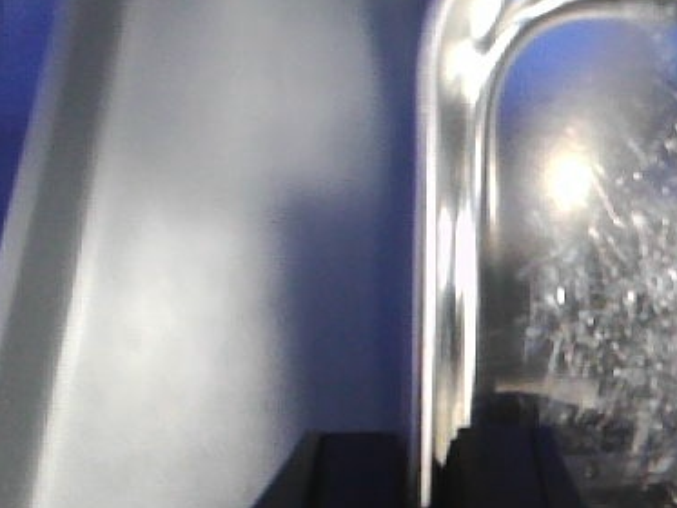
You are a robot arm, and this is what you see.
Prompt: Which one's further back, pixel (409, 387) or pixel (282, 124)?
[A] pixel (409, 387) [B] pixel (282, 124)
Response: [B] pixel (282, 124)

Prompt: Which one's further back, pixel (447, 82) or pixel (284, 187)?
[A] pixel (284, 187) [B] pixel (447, 82)
Response: [A] pixel (284, 187)

Prompt: Which one's further back, pixel (507, 392) or pixel (273, 305)?
[A] pixel (273, 305) [B] pixel (507, 392)
Response: [A] pixel (273, 305)

Prompt: How far does the camera sit from pixel (162, 225)?
[A] 340mm [B] 192mm
Response: [B] 192mm

Prompt: I'd like to know the distance between pixel (273, 305) and pixel (409, 387).
[A] 88mm [B] 58mm
Response: [B] 58mm

